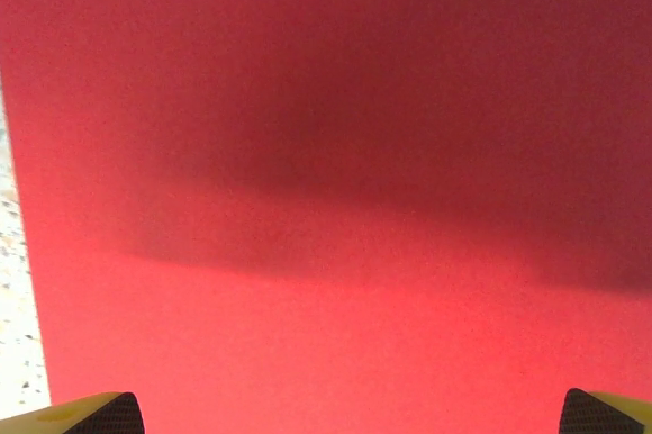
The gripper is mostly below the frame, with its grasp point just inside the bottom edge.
fingers -> the red sheet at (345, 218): lateral, vertical, depth?
=> Looks like 0.2 centimeters to the left, 2.7 centimeters up and 4.2 centimeters forward.
